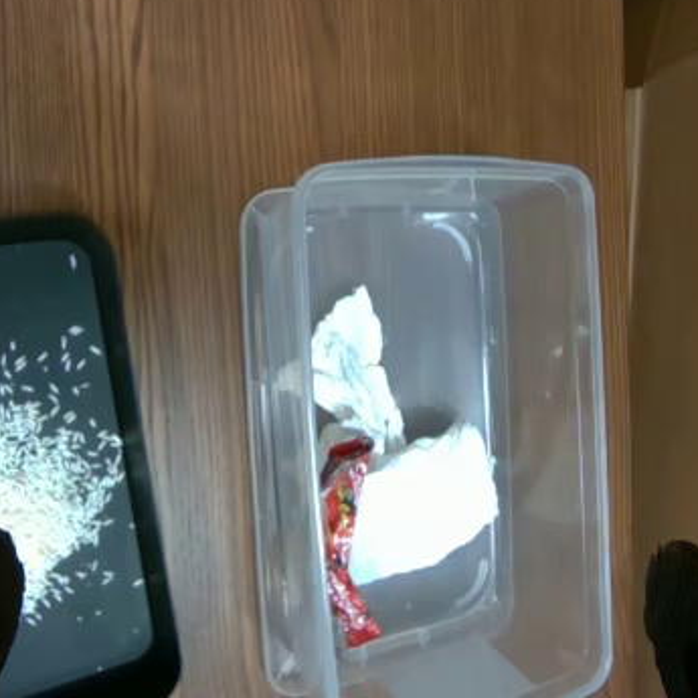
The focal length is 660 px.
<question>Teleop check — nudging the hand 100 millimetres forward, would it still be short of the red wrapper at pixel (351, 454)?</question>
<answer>yes</answer>
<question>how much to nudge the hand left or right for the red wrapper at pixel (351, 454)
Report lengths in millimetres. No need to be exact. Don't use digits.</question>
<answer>seven millimetres right</answer>
